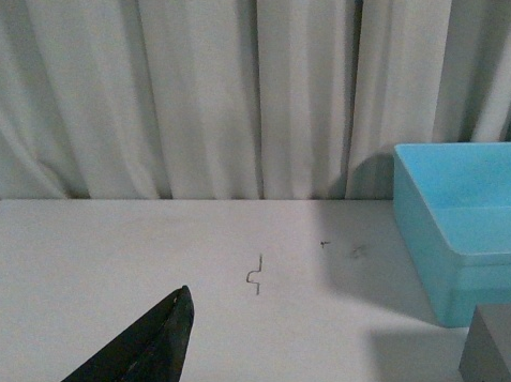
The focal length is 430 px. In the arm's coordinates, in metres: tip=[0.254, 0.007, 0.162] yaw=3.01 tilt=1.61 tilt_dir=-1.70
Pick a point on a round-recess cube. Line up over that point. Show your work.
Round-recess cube: pixel (501, 379)
Where the gripper would land: below the image
Gap right in the image ≈ 0.129 m
Gap up in the image ≈ 0.129 m
Image right, in the arm's axes = (cos(yaw), sin(yaw)) = (cos(3.01), sin(3.01)) = (-0.991, 0.131)
Image up, in the arm's axes = (-sin(yaw), cos(yaw)) = (-0.131, -0.991)
Move = gap right × image right + gap up × image up = 0.129 × (-0.991, 0.131) + 0.129 × (-0.131, -0.991) = (-0.145, -0.111) m
Target = tip + move = (0.254, 0.007) + (-0.145, -0.111) = (0.109, -0.104) m
Length of the move = √((-0.145)² + (-0.111)²) = 0.183 m
Lined up before the move (within 0.02 m)? 0.183 ≥ 0.02, so no
